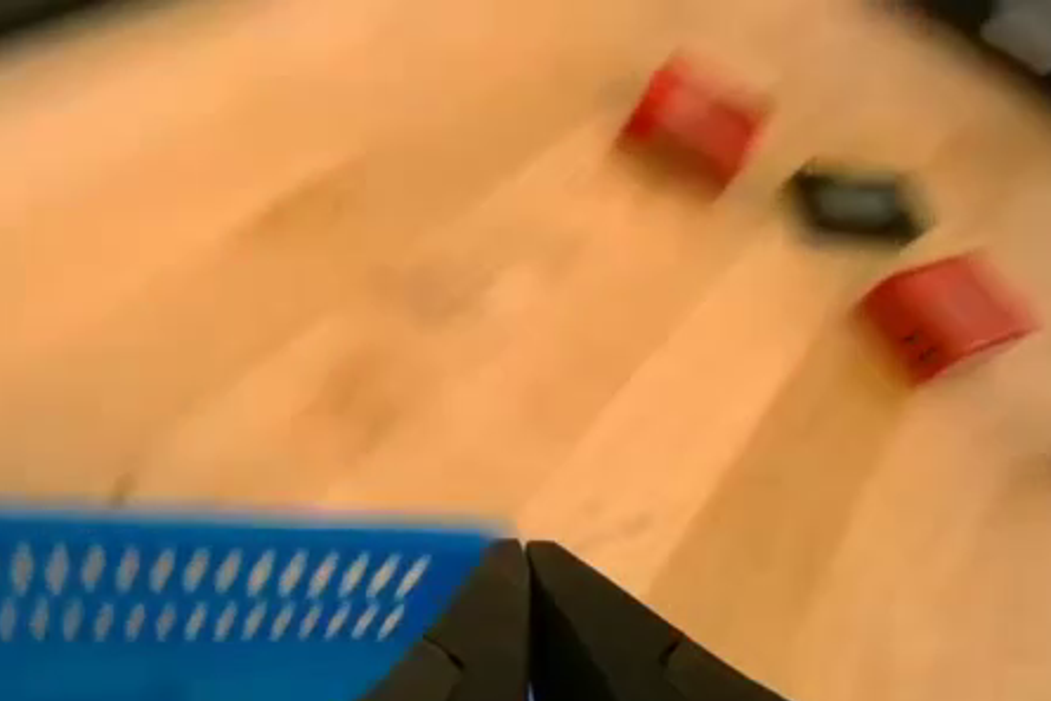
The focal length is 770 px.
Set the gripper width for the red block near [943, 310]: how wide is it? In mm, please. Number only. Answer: 57
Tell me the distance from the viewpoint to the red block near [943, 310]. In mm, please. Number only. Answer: 314
